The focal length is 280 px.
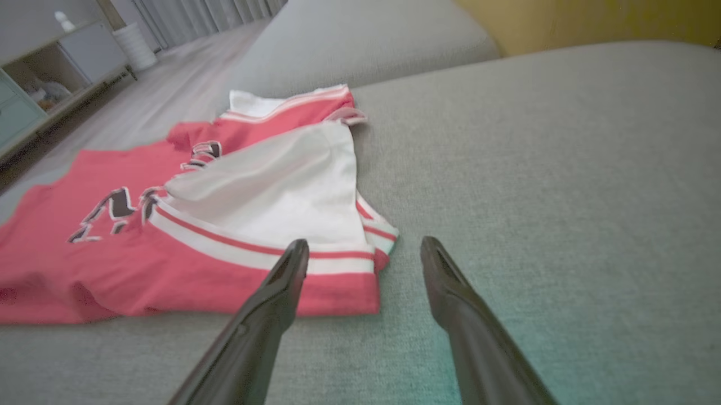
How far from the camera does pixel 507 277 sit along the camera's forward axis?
13.8 cm

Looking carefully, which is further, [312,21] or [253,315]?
[312,21]

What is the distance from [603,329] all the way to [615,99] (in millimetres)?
200

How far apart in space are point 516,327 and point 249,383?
0.115 metres

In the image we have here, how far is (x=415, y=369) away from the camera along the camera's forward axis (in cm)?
12.3

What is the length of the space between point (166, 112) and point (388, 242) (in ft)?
6.625

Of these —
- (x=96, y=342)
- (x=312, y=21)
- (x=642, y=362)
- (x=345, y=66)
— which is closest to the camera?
(x=642, y=362)

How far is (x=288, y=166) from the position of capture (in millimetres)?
191

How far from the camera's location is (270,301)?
79mm

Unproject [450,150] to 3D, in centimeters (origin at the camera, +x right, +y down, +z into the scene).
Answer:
(6.6, -5.6, 20.5)

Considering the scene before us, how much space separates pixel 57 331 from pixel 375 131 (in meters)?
0.274

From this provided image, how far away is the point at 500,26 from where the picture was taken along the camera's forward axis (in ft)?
1.606

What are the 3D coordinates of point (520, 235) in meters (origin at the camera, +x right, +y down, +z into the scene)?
(0.087, 0.005, 0.150)

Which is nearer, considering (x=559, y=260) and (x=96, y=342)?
(x=559, y=260)

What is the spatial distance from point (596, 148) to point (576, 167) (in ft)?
0.085

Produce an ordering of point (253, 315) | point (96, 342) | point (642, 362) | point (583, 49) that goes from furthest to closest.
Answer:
point (583, 49) > point (96, 342) > point (642, 362) > point (253, 315)

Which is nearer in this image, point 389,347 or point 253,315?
point 253,315

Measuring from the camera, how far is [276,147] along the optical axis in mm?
190

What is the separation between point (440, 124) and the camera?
0.232 m

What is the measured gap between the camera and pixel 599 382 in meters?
0.107

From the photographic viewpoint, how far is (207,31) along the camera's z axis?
3.090 metres

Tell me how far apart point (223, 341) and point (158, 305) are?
0.118 metres

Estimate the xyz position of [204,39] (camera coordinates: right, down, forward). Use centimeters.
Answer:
(-170.4, -203.9, 295.9)
